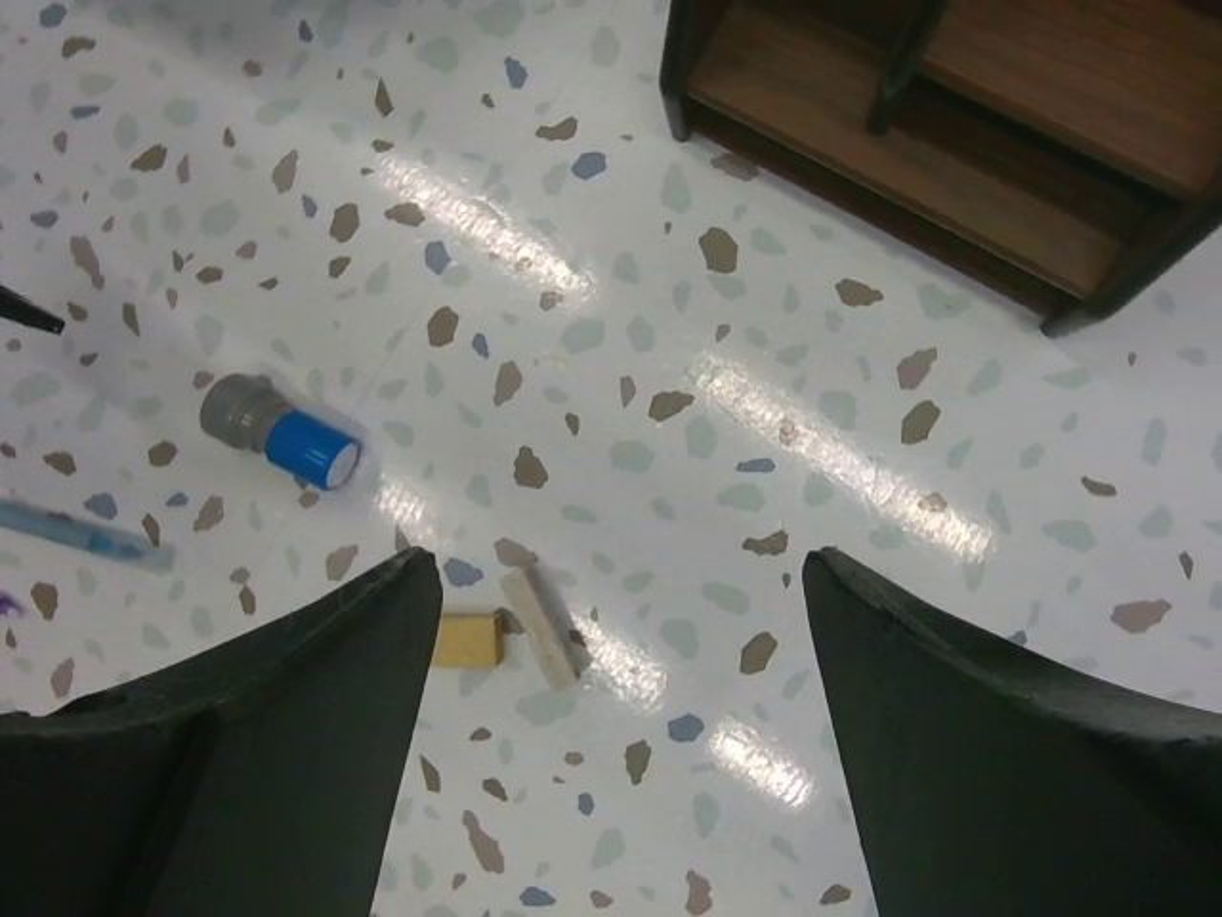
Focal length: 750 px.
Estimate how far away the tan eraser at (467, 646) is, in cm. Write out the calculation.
Real span ≈ 2.3 cm
Edge pixels: (467, 668), (469, 614)
Span in pixels = √((469 - 467)² + (668 - 614)²) = 54 px
Distance from the camera = focal length × real span / span in pixels = 750 × 2.3 / 54 = 31.9 cm
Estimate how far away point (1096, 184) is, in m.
0.262
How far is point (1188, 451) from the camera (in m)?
0.299
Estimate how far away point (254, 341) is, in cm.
36.1
